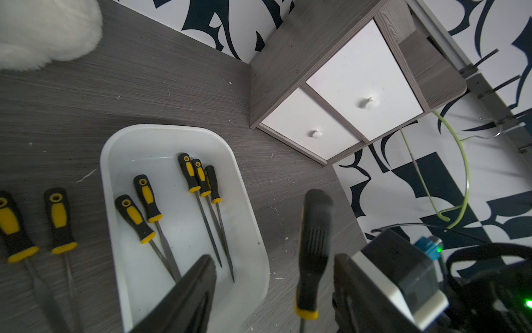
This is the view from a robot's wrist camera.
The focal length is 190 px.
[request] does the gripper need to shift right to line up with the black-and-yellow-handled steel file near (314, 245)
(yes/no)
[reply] yes
